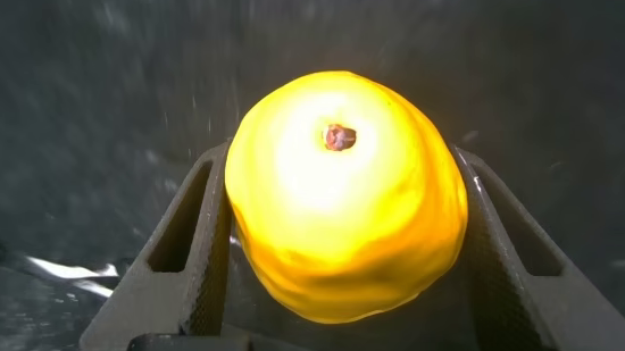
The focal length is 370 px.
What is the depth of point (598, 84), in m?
0.16
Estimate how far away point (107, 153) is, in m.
0.14
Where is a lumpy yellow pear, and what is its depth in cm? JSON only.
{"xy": [346, 190], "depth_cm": 7.4}
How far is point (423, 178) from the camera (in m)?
0.08
